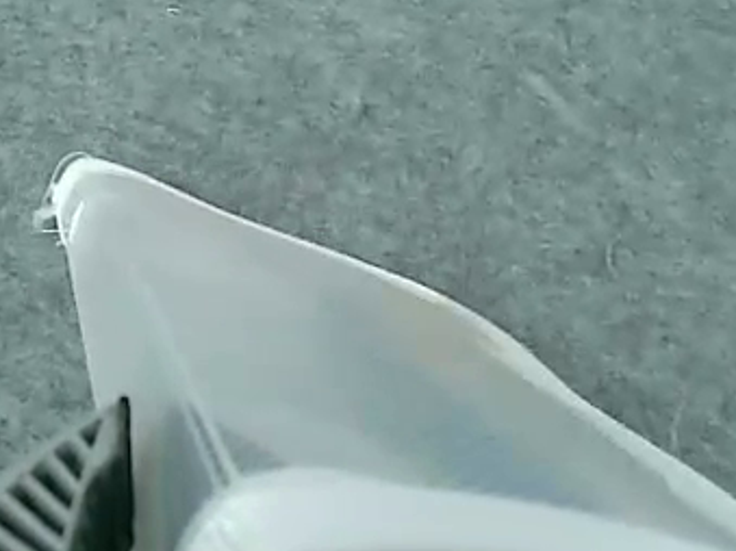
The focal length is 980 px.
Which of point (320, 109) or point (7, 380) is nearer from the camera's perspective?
point (7, 380)

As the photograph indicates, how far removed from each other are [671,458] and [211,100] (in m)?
0.20

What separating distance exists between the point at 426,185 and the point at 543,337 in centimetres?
6.7

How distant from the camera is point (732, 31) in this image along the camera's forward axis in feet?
1.42

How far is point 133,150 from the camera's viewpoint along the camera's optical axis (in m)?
0.33

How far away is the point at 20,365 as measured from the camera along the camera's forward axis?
284 millimetres

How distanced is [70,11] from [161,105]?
0.161 ft

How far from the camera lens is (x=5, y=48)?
0.33 meters

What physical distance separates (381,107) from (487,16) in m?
0.07

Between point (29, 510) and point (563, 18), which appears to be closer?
point (29, 510)

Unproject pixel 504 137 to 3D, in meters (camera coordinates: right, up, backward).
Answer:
(0.050, 0.051, -0.375)

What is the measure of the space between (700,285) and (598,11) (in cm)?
12.1

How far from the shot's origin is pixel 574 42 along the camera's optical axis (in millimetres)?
405

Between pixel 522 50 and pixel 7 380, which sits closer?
pixel 7 380

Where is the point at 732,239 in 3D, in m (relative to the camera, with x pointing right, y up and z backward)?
(0.133, 0.013, -0.385)

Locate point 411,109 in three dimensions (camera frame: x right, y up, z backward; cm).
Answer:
(1.5, 6.1, -36.8)

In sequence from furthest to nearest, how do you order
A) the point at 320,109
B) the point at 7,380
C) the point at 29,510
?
the point at 320,109
the point at 7,380
the point at 29,510

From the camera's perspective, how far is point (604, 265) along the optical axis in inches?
14.26

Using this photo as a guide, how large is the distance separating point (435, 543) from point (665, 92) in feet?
1.11

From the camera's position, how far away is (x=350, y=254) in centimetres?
33.3

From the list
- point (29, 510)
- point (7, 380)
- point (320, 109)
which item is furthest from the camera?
point (320, 109)

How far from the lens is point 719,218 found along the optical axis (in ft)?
1.27

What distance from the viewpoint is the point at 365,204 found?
0.34 m
